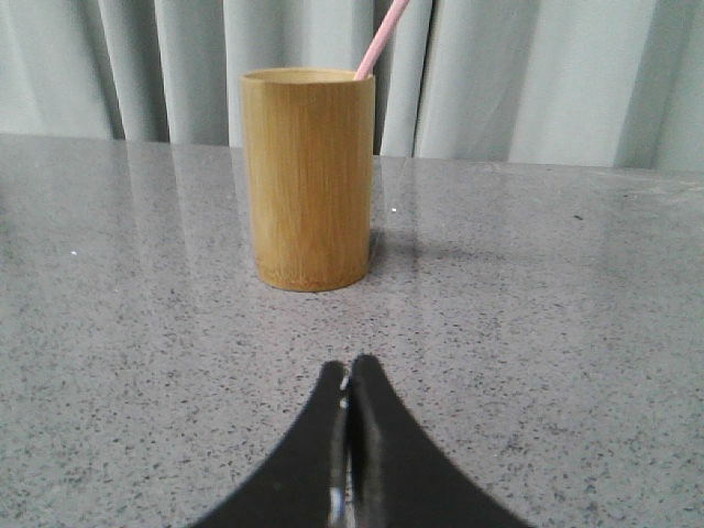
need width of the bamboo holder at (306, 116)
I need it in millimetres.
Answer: roughly 75 millimetres
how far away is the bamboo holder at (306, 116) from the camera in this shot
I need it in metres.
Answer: roughly 0.296 metres
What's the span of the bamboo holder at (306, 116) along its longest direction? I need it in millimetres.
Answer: roughly 148 millimetres
